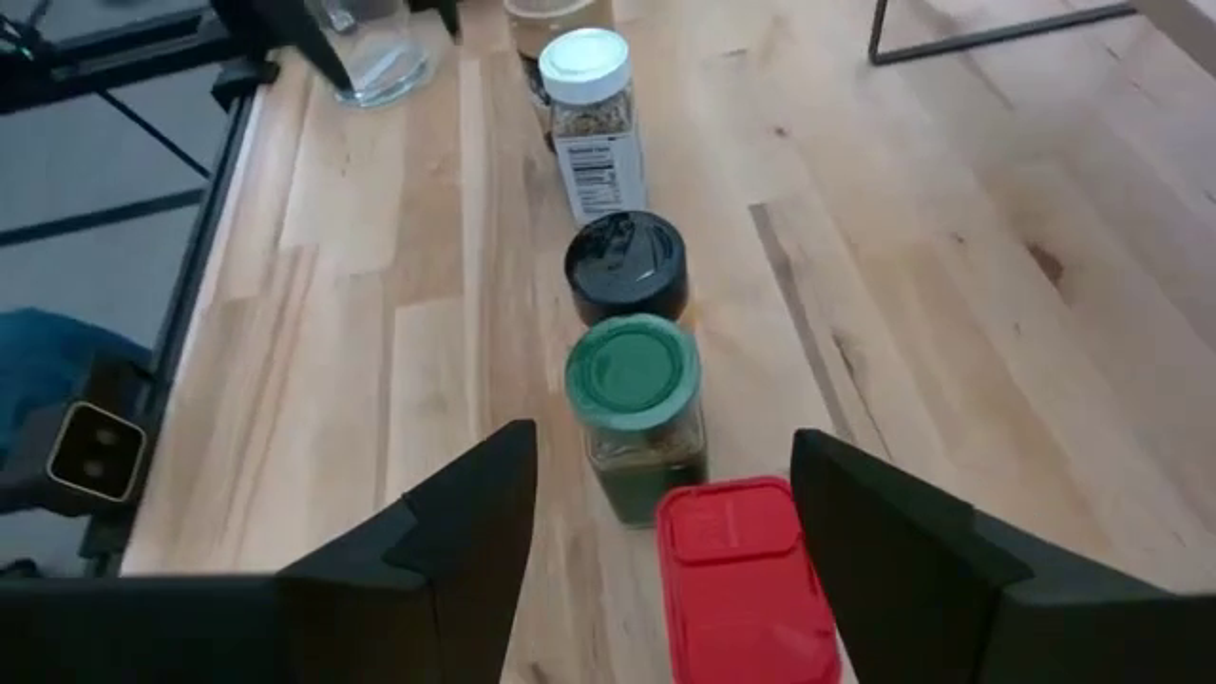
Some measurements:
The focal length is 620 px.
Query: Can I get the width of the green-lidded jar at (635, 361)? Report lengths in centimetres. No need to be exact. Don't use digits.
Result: four centimetres
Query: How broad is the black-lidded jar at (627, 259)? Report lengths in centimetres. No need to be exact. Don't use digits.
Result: four centimetres
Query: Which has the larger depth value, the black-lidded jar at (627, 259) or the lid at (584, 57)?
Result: the lid
